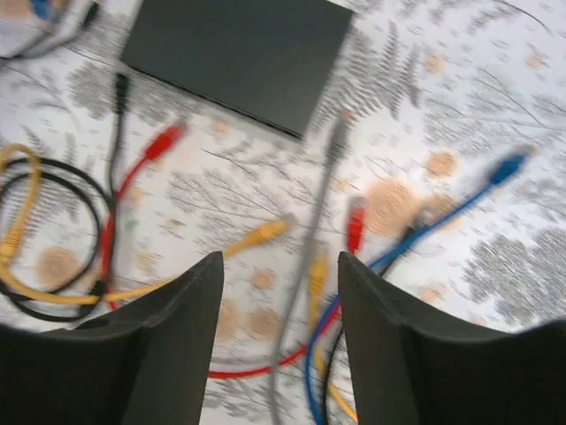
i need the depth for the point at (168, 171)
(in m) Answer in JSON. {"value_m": 0.293}
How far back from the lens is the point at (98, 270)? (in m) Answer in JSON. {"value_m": 0.301}
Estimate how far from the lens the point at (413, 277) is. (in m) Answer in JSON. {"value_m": 0.283}
